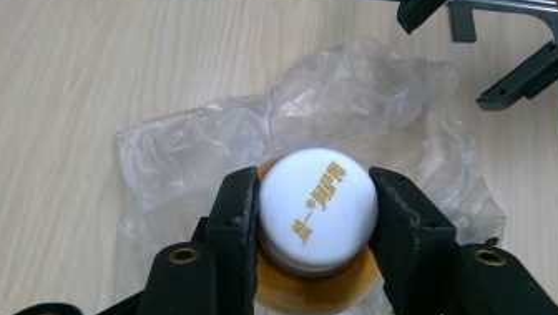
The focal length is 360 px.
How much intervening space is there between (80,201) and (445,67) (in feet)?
1.030

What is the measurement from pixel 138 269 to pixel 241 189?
0.692 ft

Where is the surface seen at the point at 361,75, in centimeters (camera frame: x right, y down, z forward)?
(7.0, -7.0, 31.1)

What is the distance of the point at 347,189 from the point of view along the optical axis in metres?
0.093

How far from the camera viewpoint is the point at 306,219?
0.293 ft

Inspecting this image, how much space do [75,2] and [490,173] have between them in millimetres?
408

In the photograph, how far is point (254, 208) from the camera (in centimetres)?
9.2

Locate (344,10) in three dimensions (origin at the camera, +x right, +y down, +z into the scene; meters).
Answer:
(0.062, -0.139, 0.347)

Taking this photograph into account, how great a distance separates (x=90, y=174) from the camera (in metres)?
0.294

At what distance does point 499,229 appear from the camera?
0.772 feet

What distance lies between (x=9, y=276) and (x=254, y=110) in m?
0.224

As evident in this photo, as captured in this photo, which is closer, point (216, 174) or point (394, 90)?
point (216, 174)

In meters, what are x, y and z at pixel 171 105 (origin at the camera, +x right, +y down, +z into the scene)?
(-0.093, -0.045, 0.315)

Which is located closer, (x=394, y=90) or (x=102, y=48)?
(x=394, y=90)

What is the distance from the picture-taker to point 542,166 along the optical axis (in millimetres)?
288

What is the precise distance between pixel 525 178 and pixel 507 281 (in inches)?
10.81

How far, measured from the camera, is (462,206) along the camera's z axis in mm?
239

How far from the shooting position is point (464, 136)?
0.908ft

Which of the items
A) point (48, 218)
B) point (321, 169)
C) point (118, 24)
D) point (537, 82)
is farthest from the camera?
point (118, 24)

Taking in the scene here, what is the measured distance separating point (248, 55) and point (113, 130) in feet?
0.440

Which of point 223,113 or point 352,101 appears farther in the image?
point 352,101

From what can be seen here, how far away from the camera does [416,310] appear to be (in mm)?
76

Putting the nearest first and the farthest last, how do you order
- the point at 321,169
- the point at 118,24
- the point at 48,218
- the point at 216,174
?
1. the point at 321,169
2. the point at 216,174
3. the point at 48,218
4. the point at 118,24
